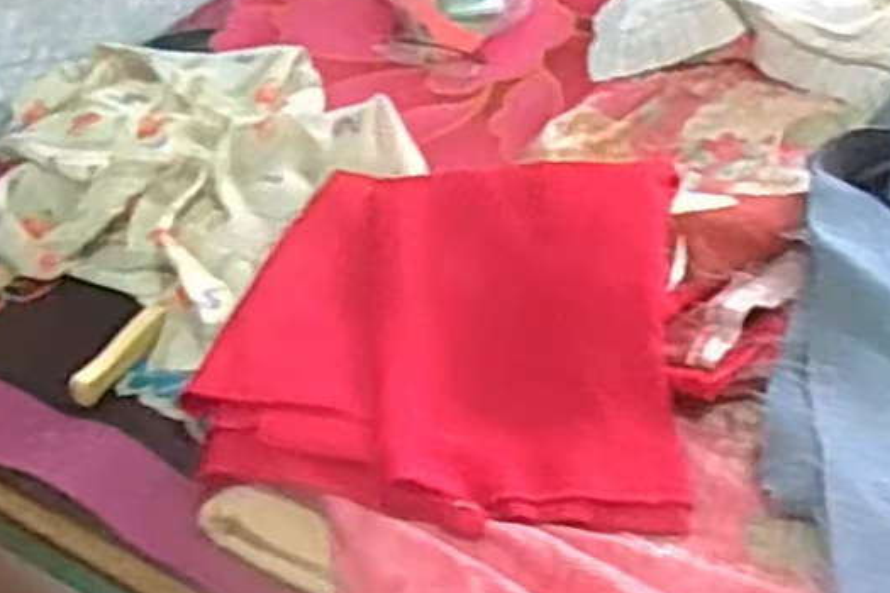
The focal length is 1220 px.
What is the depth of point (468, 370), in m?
0.935
